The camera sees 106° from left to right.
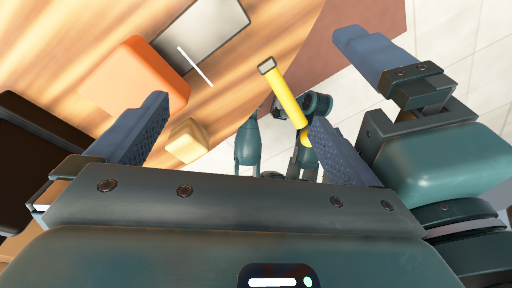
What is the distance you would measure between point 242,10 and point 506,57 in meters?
1.946

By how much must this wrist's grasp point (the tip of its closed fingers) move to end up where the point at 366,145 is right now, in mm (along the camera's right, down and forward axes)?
(75, 23, -35)

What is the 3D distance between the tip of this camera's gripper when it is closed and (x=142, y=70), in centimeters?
14.1

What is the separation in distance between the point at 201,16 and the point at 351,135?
156.3 cm

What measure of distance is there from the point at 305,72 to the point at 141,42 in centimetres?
107.7

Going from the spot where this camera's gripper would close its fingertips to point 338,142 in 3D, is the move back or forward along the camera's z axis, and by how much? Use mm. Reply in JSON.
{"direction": "back", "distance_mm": 25}

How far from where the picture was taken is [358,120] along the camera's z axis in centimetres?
146.3

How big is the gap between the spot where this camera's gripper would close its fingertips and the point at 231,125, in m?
0.266

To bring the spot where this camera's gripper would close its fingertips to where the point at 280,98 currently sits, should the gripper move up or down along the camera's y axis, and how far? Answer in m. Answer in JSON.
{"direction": "up", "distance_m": 0.040}

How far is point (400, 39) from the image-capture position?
1.096 m

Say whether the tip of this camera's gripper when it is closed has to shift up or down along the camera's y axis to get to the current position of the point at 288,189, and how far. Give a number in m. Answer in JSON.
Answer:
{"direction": "down", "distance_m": 0.038}

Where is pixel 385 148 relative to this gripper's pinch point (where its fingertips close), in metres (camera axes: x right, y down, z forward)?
(0.074, 0.024, -0.054)

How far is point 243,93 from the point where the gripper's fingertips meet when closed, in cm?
22.8

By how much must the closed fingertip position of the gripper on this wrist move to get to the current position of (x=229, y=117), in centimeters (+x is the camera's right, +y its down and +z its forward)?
(-4.6, -3.3, 24.8)

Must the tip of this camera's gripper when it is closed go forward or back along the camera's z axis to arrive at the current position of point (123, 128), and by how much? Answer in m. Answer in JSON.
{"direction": "back", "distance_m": 0.058}

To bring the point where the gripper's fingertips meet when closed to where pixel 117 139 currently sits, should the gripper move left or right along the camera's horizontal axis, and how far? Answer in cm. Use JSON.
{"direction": "left", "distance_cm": 5.3}

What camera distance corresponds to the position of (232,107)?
0.384 meters

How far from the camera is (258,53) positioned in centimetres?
32.1

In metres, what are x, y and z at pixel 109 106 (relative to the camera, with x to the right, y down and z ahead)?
(-0.177, -0.045, 0.234)

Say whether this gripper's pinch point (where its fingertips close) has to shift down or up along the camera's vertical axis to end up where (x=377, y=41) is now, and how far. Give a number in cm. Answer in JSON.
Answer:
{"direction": "up", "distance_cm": 4.4}
